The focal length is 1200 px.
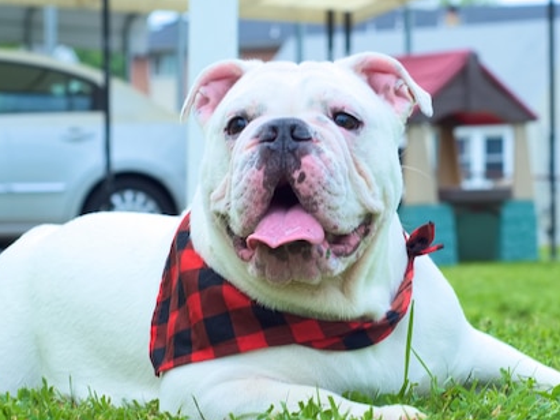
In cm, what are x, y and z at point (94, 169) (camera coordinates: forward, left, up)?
(1094, 169, 37)

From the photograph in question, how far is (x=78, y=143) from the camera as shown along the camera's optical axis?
10946 millimetres

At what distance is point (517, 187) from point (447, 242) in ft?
5.03

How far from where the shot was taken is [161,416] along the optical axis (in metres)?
3.14

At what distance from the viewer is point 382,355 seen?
10.6ft

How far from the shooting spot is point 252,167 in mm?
2914

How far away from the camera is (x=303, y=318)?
3.13 m

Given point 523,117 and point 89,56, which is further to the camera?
point 89,56

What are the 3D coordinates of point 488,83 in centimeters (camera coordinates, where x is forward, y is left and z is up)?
(1326, -232, 140)

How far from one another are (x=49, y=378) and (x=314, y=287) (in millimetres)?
1190

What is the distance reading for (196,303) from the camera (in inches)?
127

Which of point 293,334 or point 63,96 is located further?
point 63,96

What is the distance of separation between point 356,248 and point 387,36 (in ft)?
119

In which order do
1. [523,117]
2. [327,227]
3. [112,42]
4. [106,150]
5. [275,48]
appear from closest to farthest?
1. [327,227]
2. [106,150]
3. [523,117]
4. [112,42]
5. [275,48]

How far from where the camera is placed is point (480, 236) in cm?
1338

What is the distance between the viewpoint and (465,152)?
36.4 m

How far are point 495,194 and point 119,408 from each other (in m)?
10.4

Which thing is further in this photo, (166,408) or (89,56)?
(89,56)

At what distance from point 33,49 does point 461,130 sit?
18917 millimetres

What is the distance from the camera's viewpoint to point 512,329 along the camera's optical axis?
16.9 ft

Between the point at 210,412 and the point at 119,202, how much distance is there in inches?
310

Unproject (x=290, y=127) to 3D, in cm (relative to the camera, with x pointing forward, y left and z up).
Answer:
(292, -3, 20)

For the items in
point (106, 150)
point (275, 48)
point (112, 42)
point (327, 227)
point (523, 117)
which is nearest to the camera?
point (327, 227)
